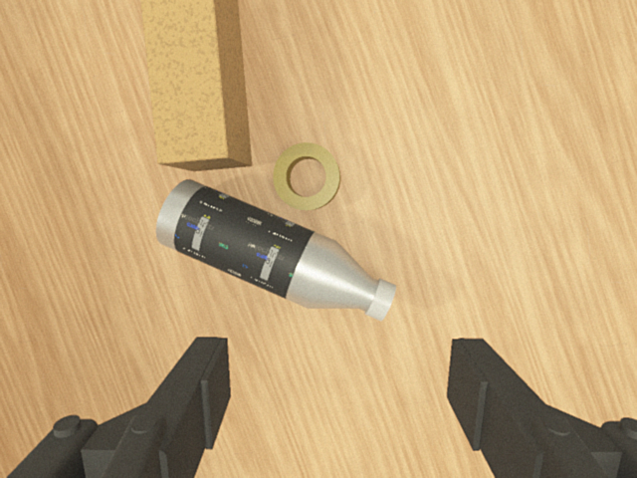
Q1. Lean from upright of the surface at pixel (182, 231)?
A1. 77 degrees

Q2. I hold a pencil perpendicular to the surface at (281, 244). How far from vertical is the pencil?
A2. 28 degrees

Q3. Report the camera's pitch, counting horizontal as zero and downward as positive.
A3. 82 degrees

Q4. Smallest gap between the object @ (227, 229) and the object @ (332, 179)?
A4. 1 cm

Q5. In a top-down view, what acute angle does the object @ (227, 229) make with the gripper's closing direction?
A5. 22 degrees

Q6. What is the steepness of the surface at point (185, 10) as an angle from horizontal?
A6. 0 degrees

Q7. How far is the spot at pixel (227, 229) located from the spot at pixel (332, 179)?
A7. 9 cm

